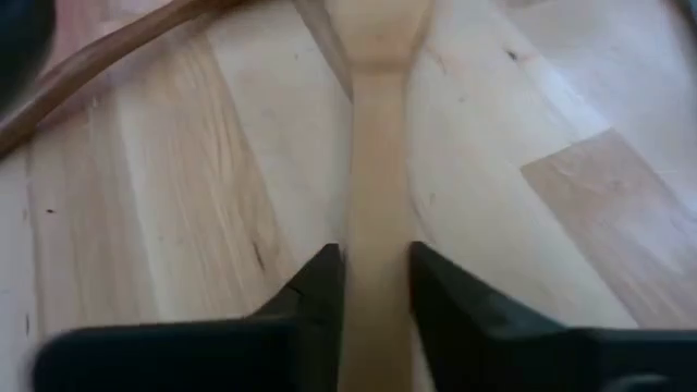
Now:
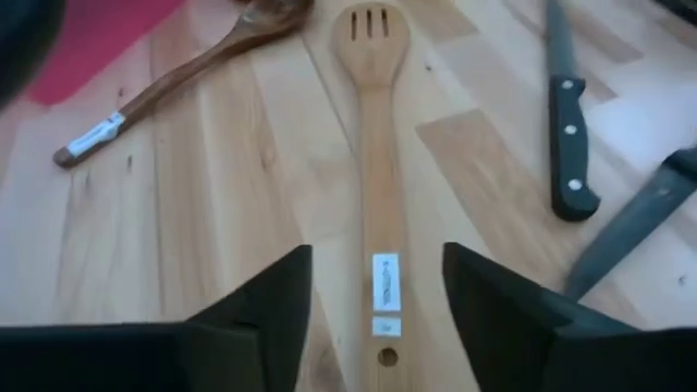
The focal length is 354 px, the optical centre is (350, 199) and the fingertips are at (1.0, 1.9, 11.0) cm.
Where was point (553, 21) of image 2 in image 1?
out of view
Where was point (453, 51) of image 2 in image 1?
[539, 24]
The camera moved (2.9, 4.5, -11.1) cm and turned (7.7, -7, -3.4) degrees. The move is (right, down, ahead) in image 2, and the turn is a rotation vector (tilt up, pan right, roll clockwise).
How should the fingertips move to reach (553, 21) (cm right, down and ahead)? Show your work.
In image 1: out of view, so can't triangulate
Estimated depth ≈ 27.1 cm
Right of the camera ≈ 15.8 cm
Down from the camera ≈ -13.8 cm
Offset = (right, down, depth) - fingertips = (15.8, -13.8, 27.1) - (1.0, 1.9, 11.0) = (14.8, -15.7, 16.1) cm
Is that point where the fingertips would close? no
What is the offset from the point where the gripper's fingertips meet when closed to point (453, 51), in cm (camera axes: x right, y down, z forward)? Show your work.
In image 1: (539, 24)
Lens distortion: small
With the camera's turn undone = (539, 24) rotated by (-7.7, 7, 3.4) degrees = (595, 82)
Shift in x = 595 - 453 = 142 px
Pixels from centre = 595 - 350 = 245 px
Depth = (focal length * move right - pixels from centre * move ahead) / shift = (354 * 2.9 - 245 * (-11.1)) / 142 = (1026.6 - (-2719.5)) / 142 = 3746.1 / 142 = 26.4 cm
Right of the camera = (x - centre x) * depth / focal length = (453 - 350) * 26.4 / 354 = 7.7 cm
Down from the camera = (y - centre y) * depth / focal length = (51 - 199) * 26.4 / 354 = -11.0 cm
Offset = (right, down, depth) - fingertips = (7.7, -11.0, 26.4) - (1.0, 1.9, 11.0) = (6.7, -12.9, 15.4) cm
Is that point where the fingertips would close? no
